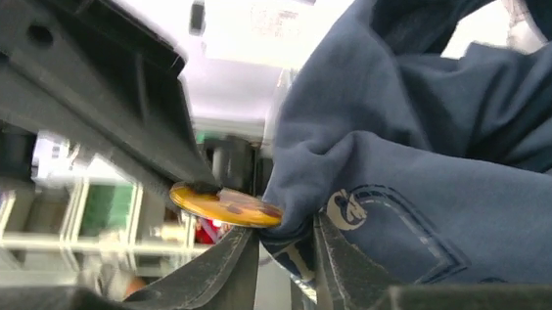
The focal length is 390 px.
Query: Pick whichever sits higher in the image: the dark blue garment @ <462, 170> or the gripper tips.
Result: the dark blue garment @ <462, 170>
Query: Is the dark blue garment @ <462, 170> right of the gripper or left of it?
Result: right
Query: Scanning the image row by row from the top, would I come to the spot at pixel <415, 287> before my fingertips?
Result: no
